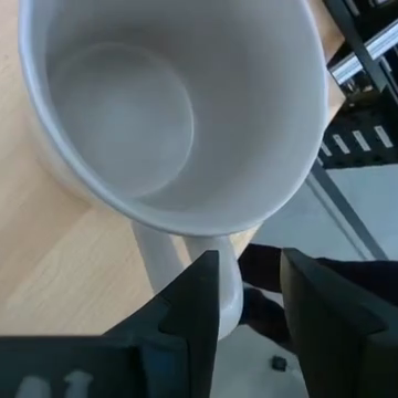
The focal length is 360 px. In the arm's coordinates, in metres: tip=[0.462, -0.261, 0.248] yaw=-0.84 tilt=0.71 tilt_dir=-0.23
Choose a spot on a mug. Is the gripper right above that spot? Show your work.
Mug: pixel (168, 111)
Going straight down, the gripper lands at: (127, 243)
Offset right in the image ≈ 0.019 m
Offset up in the image ≈ 0.073 m
Image right, in the arm's axes = (cos(yaw), sin(yaw)) = (cos(-0.84), sin(-0.84)) = (0.667, -0.745)
Image up, in the arm's axes = (-sin(yaw), cos(yaw)) = (0.745, 0.667)
Move = offset right · image right + offset up · image up = 0.019 · (0.667, -0.745) + 0.073 · (0.745, 0.667) = (0.067, 0.035) m
New position = tip + move = (0.462, -0.261) + (0.067, 0.035) = (0.529, -0.226) m
Distance to move = √(0.067² + 0.035²) = 0.076 m
Lined up (within 0.02 m)? 0.076 ≥ 0.02, so no
